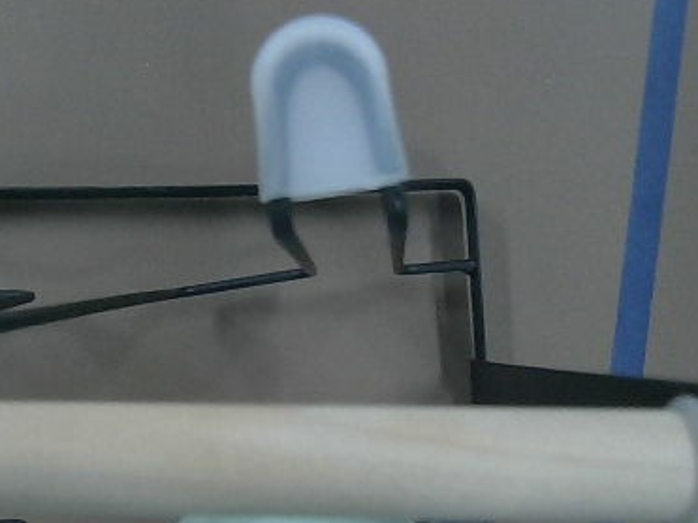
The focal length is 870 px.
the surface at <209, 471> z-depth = 10 cm
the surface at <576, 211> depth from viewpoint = 29 cm
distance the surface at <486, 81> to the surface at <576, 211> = 5 cm
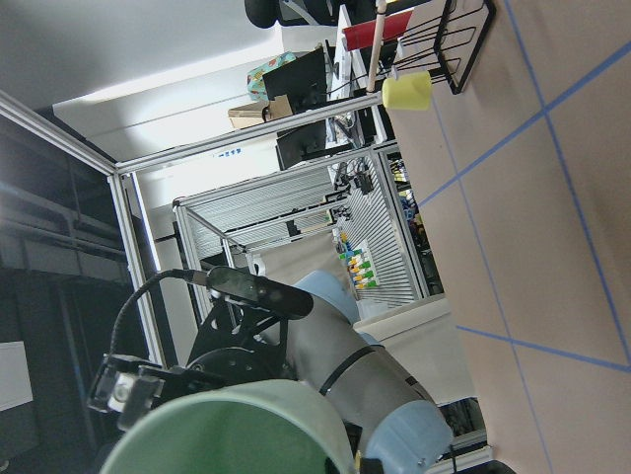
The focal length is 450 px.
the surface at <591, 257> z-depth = 58 cm
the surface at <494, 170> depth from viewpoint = 78 cm
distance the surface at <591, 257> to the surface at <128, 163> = 119 cm
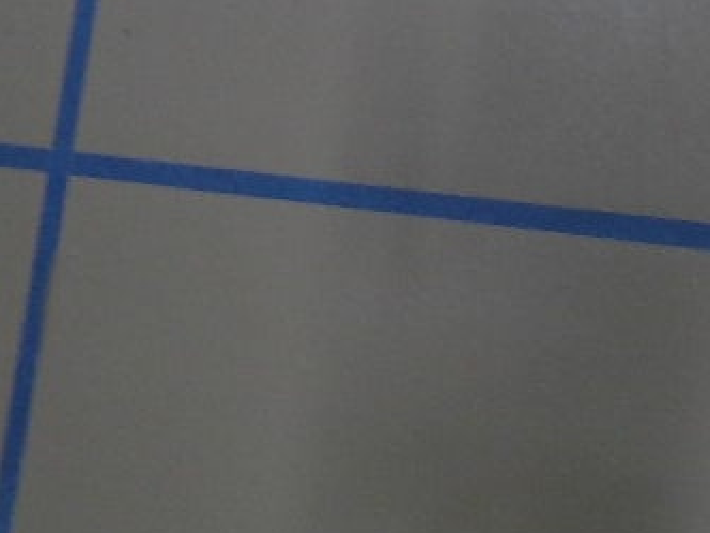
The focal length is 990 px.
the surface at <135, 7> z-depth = 42 cm
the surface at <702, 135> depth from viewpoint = 36 cm
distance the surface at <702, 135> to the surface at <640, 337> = 8 cm
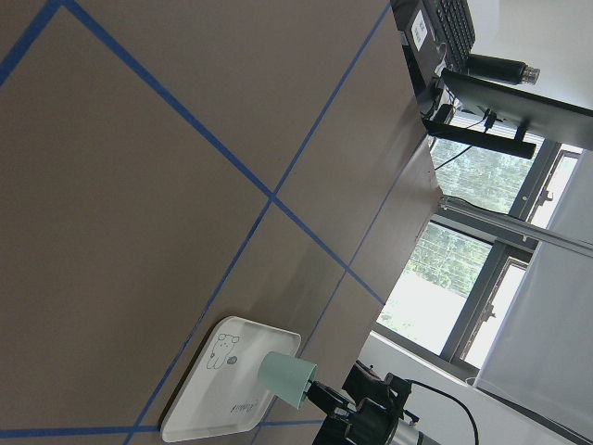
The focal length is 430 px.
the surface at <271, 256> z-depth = 74 cm
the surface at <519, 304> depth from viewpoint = 239 cm
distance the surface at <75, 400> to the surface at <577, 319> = 247 cm
